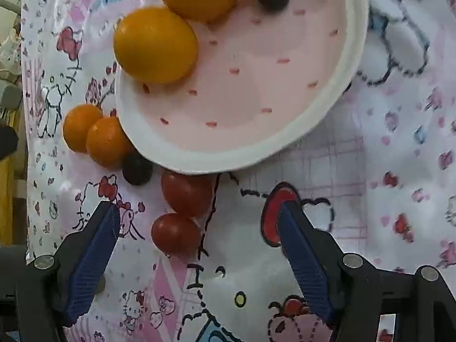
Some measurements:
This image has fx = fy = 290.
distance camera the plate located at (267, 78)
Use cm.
18.1 cm
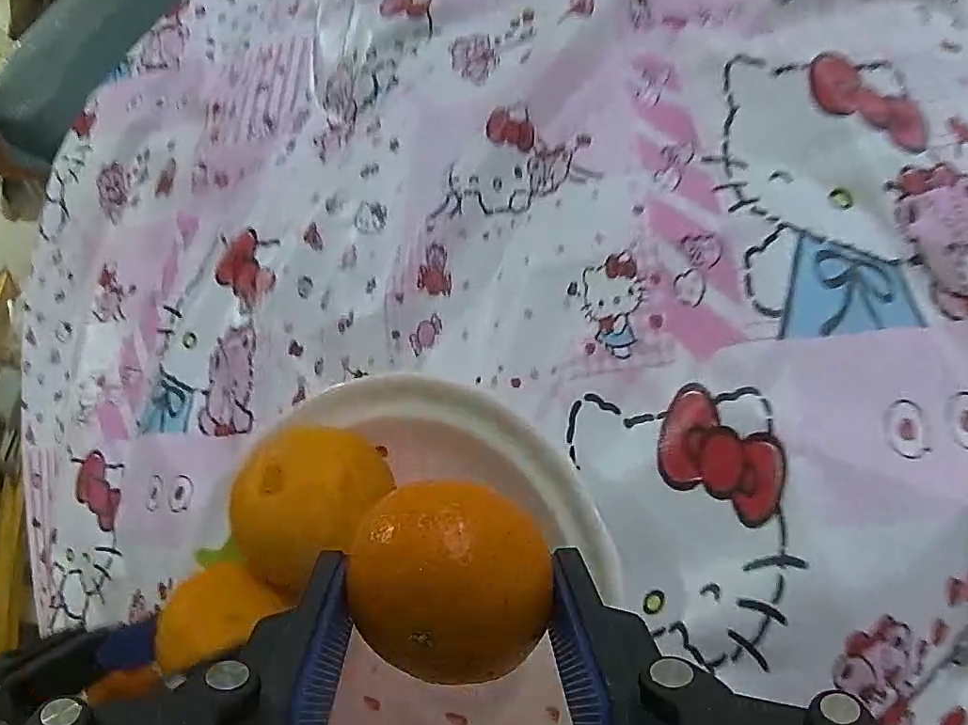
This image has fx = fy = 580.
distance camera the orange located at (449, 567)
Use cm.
10.2 cm
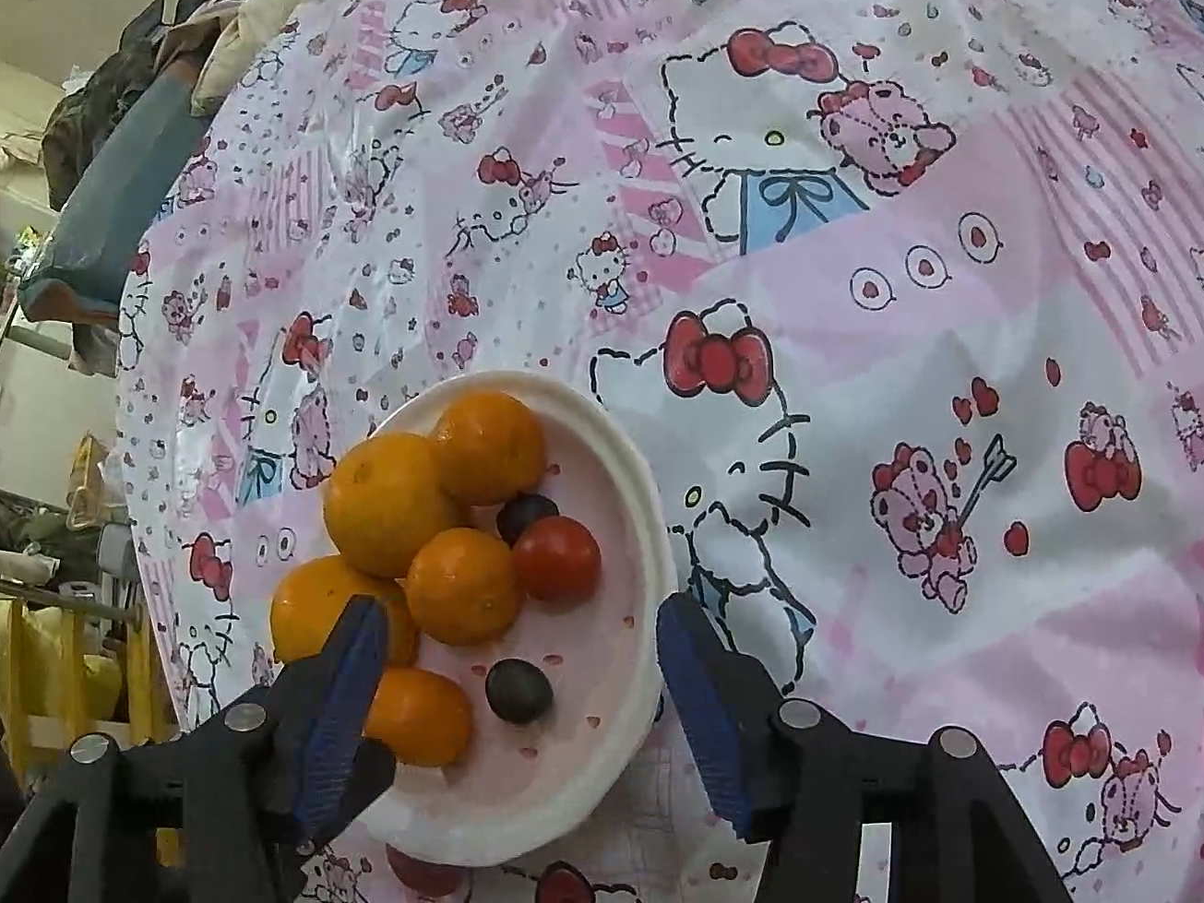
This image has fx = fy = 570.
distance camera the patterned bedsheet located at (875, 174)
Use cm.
15.6 cm
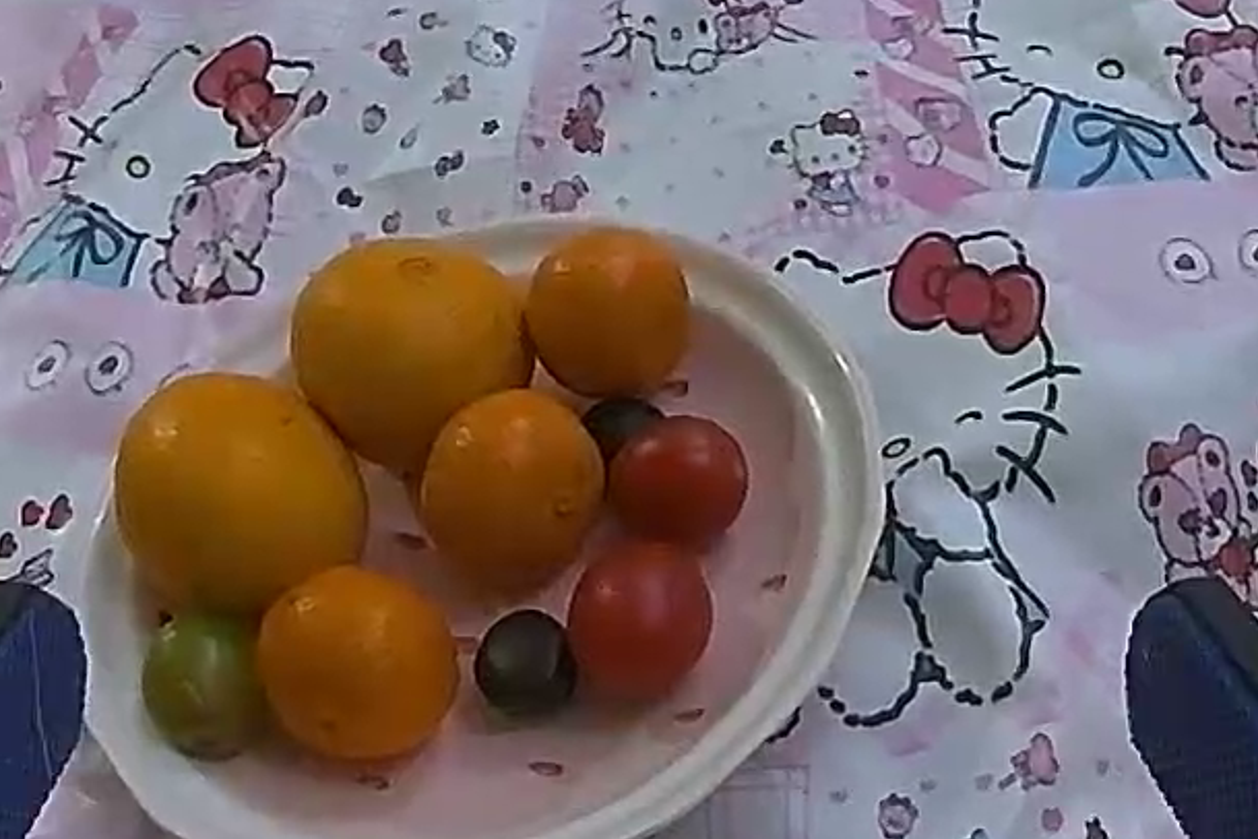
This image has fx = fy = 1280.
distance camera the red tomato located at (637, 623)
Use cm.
25.6 cm
